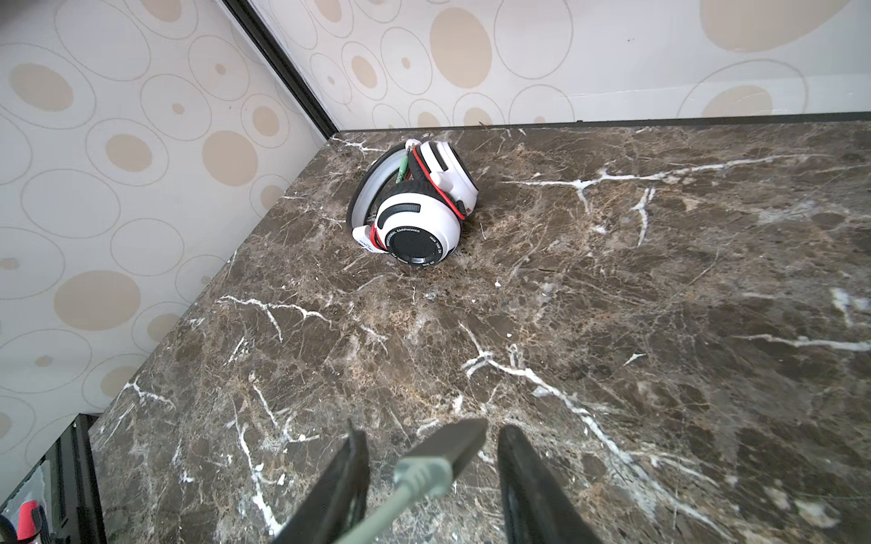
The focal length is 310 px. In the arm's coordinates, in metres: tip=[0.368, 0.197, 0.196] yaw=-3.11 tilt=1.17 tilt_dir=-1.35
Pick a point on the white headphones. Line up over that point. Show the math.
White headphones: at (431, 195)
Spot straight below the gripper: (437, 445)
Error right in the image ≈ -0.042 m
Error up in the image ≈ 0.234 m
Image right, in the arm's axes = (cos(yaw), sin(yaw)) = (cos(-3.11), sin(-3.11)) = (-1.000, -0.032)
Image up, in the arm's axes = (-sin(yaw), cos(yaw)) = (0.032, -1.000)
Move = error right × image right + error up × image up = -0.042 × (-1.000, -0.032) + 0.234 × (0.032, -1.000) = (0.049, -0.233) m
Target = tip + move = (0.368, 0.197) + (0.049, -0.233) = (0.417, -0.036) m
Distance to move = √(0.049² + (-0.233)²) = 0.238 m
Lined up to begin with (within 0.02 m)? 0.238 ≥ 0.02, so no
